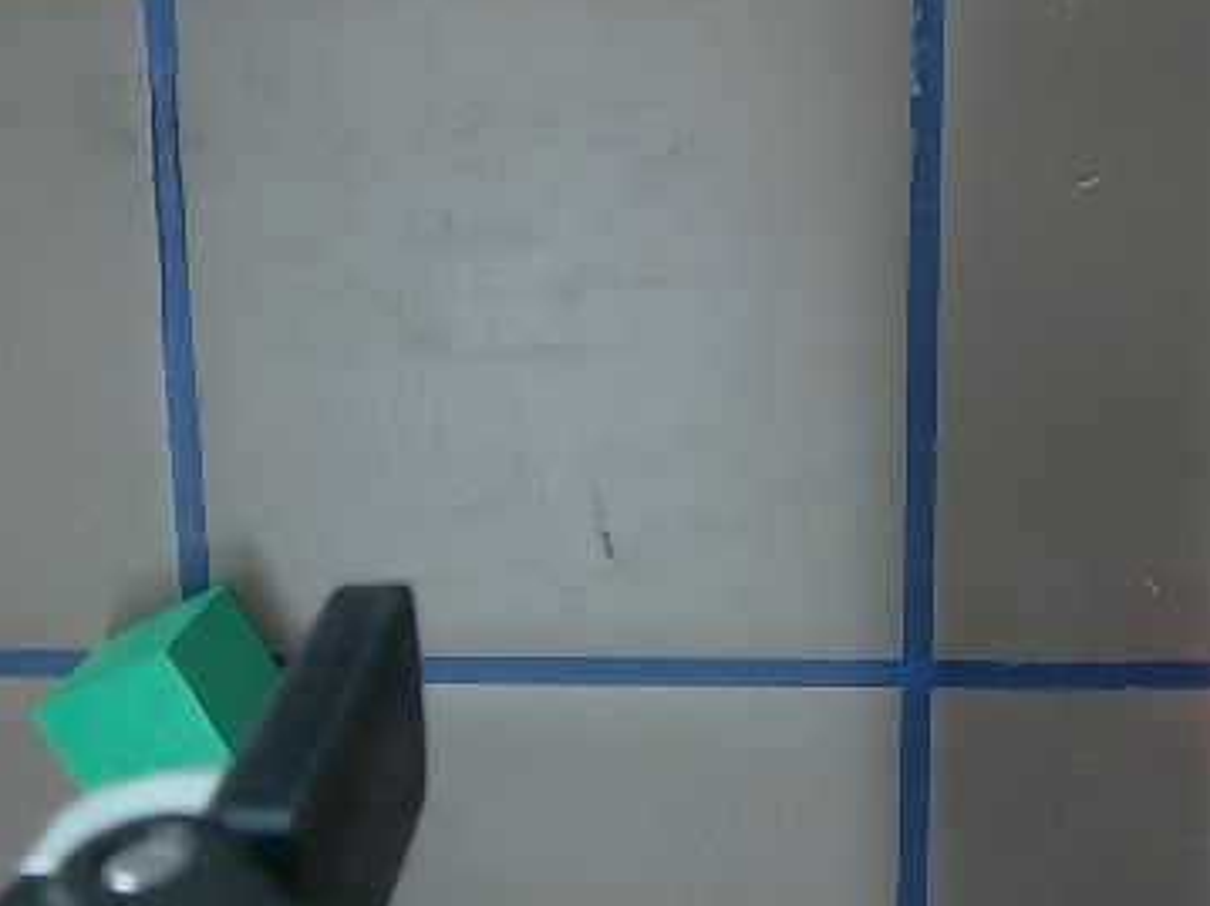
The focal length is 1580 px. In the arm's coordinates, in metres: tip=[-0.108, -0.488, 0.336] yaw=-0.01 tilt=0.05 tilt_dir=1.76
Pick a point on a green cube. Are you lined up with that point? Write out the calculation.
Green cube: at (176, 692)
Spot straight below the gripper: (849, 189)
Gap right in the image ≈ -0.205 m
Gap up in the image ≈ -0.146 m
Image right, in the arm's axes = (cos(yaw), sin(yaw)) = (cos(-0.01), sin(-0.01)) = (1.000, -0.010)
Image up, in the arm's axes = (-sin(yaw), cos(yaw)) = (0.010, 1.000)
Move = gap right × image right + gap up × image up = -0.205 × (1.000, -0.010) + (-0.146) × (0.010, 1.000) = (-0.206, -0.144) m
Goal = tip + move = (-0.108, -0.488) + (-0.206, -0.144) = (-0.314, -0.632) m
Distance to move = √((-0.206)² + (-0.144)²) = 0.251 m
Lined up (within 0.02 m)? 0.251 ≥ 0.02, so no
